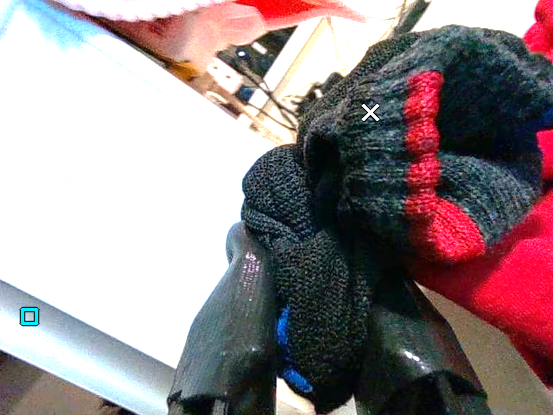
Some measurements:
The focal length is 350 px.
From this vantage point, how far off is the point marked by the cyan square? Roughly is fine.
218 millimeters, roughly.
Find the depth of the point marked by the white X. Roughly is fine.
The camera is 59 millimeters from the point marked by the white X.
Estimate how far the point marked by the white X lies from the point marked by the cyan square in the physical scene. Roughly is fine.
Somewhere around 249 millimeters.
